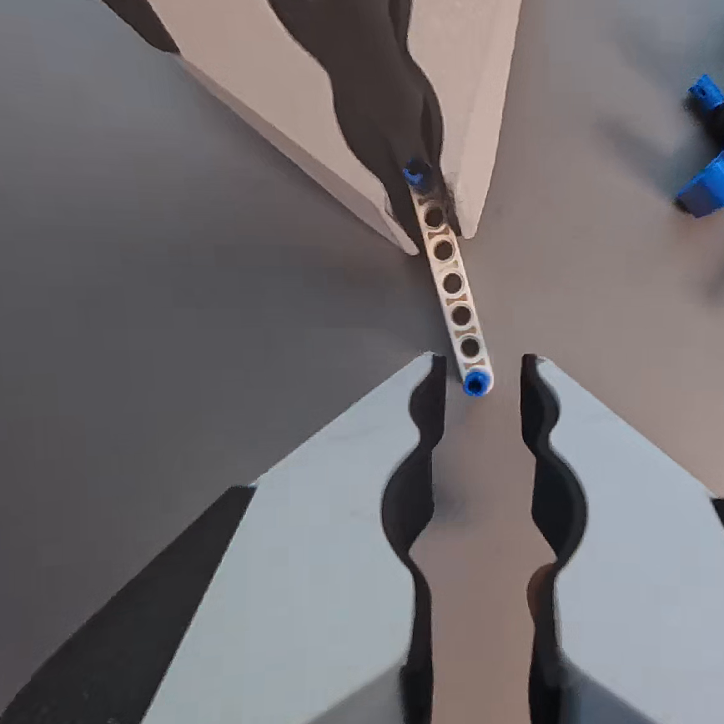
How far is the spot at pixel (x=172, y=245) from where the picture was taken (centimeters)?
18.5 centimeters
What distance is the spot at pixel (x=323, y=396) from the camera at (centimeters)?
17.9 centimeters
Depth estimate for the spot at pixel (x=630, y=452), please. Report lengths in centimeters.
9.6 centimeters
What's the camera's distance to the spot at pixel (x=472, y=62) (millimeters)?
126 millimeters
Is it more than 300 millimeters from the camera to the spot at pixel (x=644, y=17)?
no
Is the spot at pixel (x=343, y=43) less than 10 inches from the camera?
yes
